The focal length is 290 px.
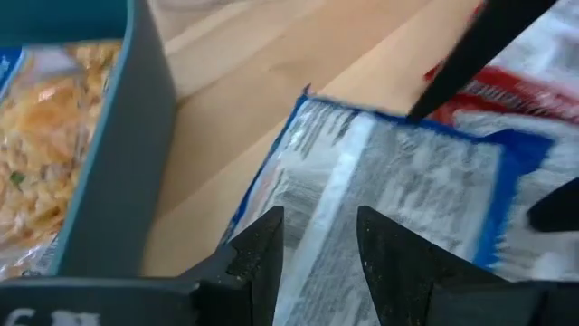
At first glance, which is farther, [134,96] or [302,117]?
[302,117]

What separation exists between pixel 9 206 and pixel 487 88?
0.769 ft

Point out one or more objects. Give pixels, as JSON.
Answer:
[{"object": "blue-edged packet", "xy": [389, 194]}]

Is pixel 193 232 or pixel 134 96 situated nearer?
pixel 134 96

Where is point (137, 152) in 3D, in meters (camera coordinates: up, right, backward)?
(0.006, -0.065, -0.122)

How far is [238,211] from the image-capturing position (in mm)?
157

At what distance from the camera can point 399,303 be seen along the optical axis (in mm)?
73

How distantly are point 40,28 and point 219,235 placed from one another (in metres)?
0.155

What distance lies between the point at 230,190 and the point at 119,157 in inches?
2.60

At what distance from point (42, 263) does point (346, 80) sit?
0.183m

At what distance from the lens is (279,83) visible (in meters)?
0.187

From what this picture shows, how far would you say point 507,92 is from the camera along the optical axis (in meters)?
0.155

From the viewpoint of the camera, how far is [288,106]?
182mm

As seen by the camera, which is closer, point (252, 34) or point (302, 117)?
point (302, 117)

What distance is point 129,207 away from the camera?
121mm

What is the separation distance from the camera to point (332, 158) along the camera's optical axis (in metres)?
0.143

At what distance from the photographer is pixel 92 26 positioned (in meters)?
0.154

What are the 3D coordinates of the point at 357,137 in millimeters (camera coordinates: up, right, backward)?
(14, 33, -145)
